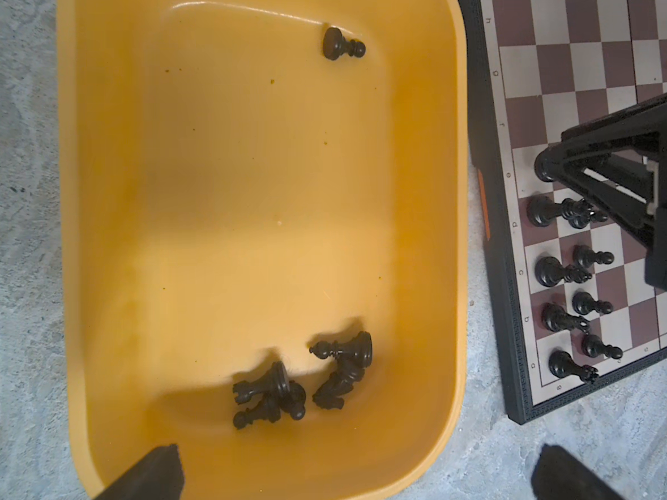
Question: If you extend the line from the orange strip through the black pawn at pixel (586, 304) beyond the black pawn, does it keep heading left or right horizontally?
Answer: right

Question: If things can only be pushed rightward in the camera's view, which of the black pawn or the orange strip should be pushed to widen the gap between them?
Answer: the black pawn

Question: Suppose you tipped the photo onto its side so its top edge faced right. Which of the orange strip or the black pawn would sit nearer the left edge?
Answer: the black pawn

